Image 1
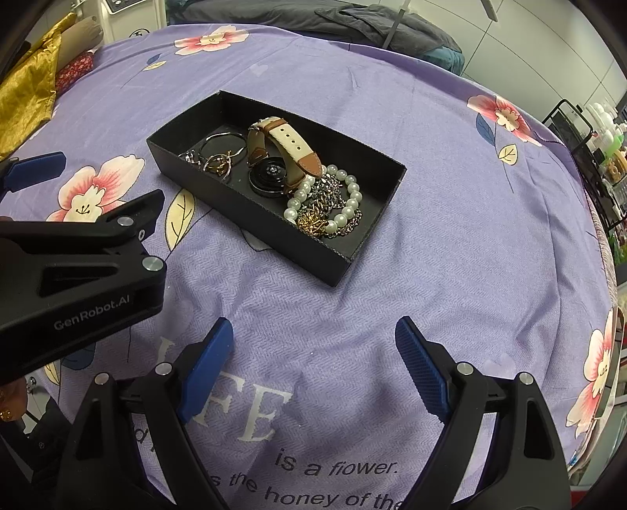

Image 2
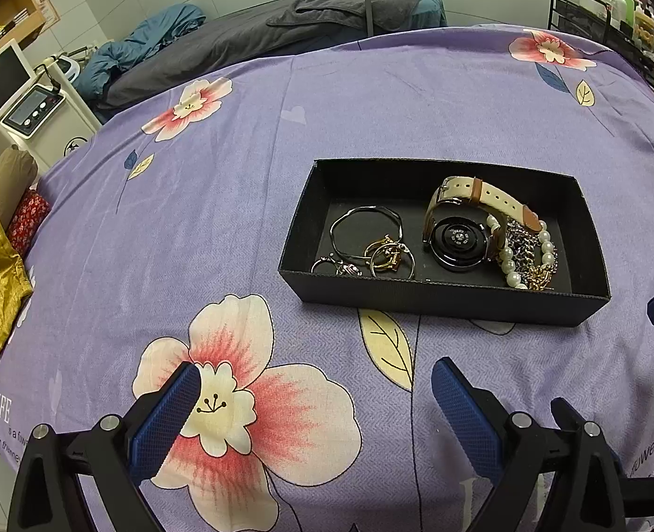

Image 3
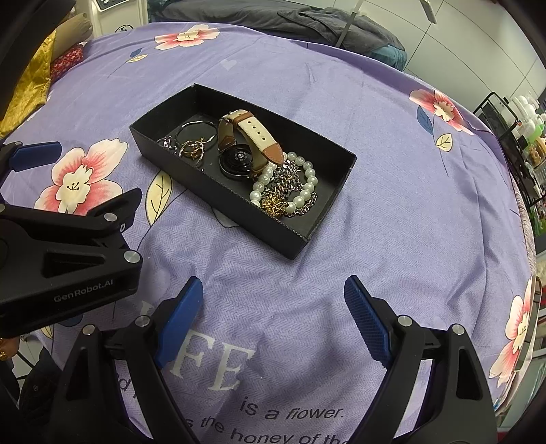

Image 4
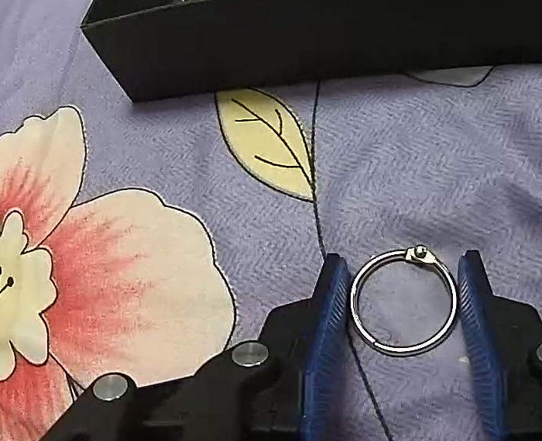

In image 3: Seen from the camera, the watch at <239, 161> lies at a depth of 18.7 cm.
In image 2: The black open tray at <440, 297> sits 14.6 cm from the camera.
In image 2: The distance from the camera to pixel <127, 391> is 17.3 cm.
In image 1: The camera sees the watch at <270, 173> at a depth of 18.6 cm.
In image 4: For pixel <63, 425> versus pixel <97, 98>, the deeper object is pixel <97, 98>.
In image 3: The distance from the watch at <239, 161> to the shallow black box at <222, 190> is 5.8 cm.
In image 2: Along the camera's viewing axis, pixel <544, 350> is 13.4 cm out.
